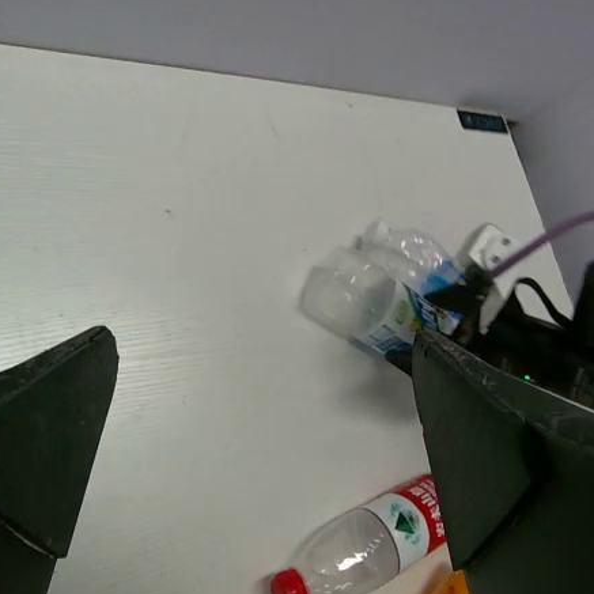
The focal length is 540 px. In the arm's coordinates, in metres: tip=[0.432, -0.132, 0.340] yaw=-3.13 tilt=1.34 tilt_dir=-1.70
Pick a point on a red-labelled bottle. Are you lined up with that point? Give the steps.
Red-labelled bottle: at (377, 540)
Going straight down, the gripper lands at: (69, 450)
Offset right in the picture: about 0.249 m
Offset up in the picture: about -0.065 m
Picture right, in the arm's axes = (cos(yaw), sin(yaw)) = (cos(-3.13), sin(-3.13)) = (-1.000, -0.012)
Picture up, in the arm's axes = (-sin(yaw), cos(yaw)) = (0.012, -1.000)
Move = offset right * picture right + offset up * picture up = 0.249 * (-1.000, -0.012) + (-0.065) * (0.012, -1.000) = (-0.250, 0.062) m
New position = tip + move = (0.432, -0.132) + (-0.250, 0.062) = (0.182, -0.070) m
Length of the move = sqrt((-0.250)^2 + 0.062^2) = 0.258 m
Lined up (within 0.02 m)? 0.258 >= 0.02, so no
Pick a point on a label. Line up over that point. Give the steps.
Label: at (407, 510)
Going straight down, the gripper lands at: (69, 450)
Offset right in the picture: about 0.283 m
Offset up in the picture: about -0.041 m
Picture right, in the arm's axes = (cos(yaw), sin(yaw)) = (cos(-3.13), sin(-3.13)) = (-1.000, -0.012)
Picture up, in the arm's axes = (-sin(yaw), cos(yaw)) = (0.012, -1.000)
Move = offset right * picture right + offset up * picture up = 0.283 * (-1.000, -0.012) + (-0.041) * (0.012, -1.000) = (-0.283, 0.038) m
New position = tip + move = (0.432, -0.132) + (-0.283, 0.038) = (0.149, -0.094) m
Length of the move = sqrt((-0.283)^2 + 0.038^2) = 0.286 m
Lined up to begin with (within 0.02 m)? 0.286 >= 0.02, so no
